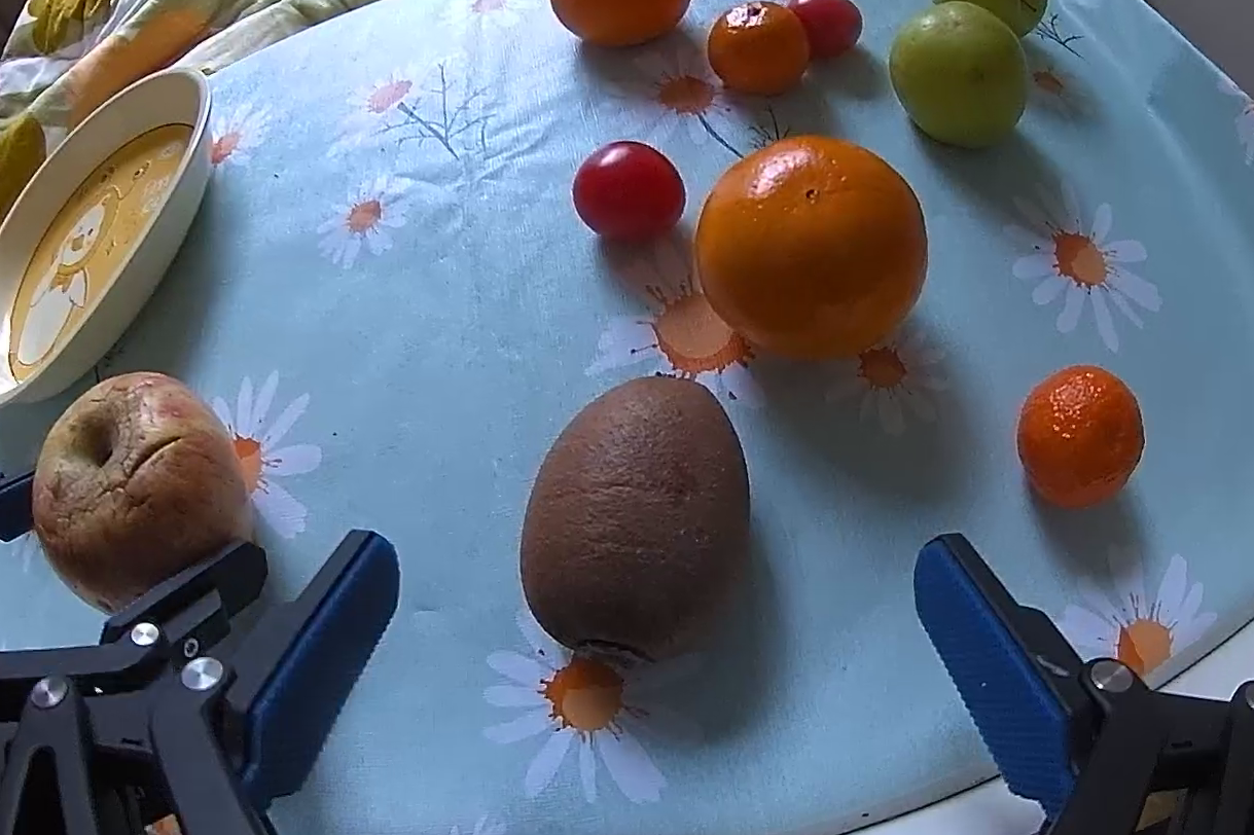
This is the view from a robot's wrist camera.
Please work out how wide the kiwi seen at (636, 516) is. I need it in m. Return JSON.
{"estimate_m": 0.047}
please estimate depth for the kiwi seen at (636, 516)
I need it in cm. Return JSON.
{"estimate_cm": 12.0}
